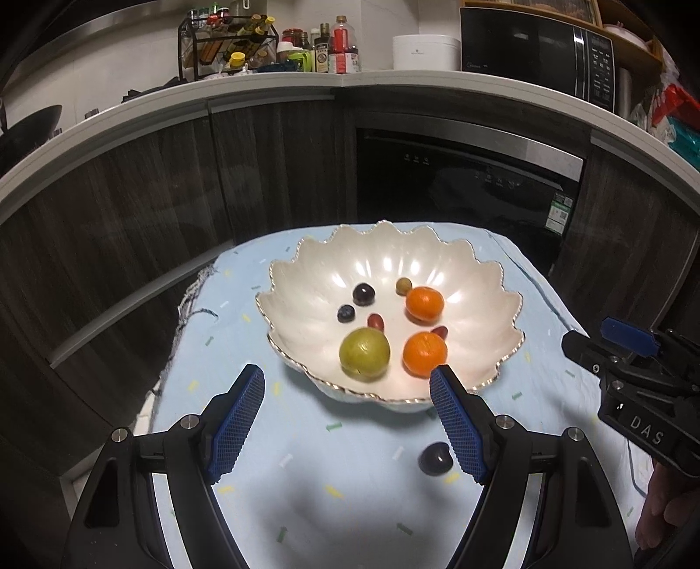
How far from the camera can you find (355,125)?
642 mm

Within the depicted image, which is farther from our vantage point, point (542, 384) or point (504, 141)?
point (504, 141)

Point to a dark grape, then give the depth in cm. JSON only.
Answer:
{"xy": [435, 458], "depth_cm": 17.7}

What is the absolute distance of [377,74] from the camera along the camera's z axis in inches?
18.59

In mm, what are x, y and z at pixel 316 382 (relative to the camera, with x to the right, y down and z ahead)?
(-21, 61, 188)

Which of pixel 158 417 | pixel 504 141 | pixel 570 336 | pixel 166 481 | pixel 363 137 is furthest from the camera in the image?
pixel 363 137

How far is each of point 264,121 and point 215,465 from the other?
0.646 m

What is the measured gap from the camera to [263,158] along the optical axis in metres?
0.550

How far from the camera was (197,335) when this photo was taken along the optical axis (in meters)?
0.302

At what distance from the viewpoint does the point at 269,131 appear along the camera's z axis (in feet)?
1.705

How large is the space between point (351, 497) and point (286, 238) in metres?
0.434

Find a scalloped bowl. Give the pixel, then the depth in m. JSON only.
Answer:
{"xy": [481, 307], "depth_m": 0.297}

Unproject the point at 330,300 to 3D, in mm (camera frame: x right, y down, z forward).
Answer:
(-18, 2, 344)

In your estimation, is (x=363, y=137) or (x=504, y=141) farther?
(x=363, y=137)

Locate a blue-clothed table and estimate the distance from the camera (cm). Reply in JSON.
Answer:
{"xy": [306, 460], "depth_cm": 20.0}

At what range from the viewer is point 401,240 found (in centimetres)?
37.7

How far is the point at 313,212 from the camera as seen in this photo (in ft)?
2.453

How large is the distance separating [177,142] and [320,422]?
1.783 feet

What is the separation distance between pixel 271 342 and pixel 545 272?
0.583m

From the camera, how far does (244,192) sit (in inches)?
22.06
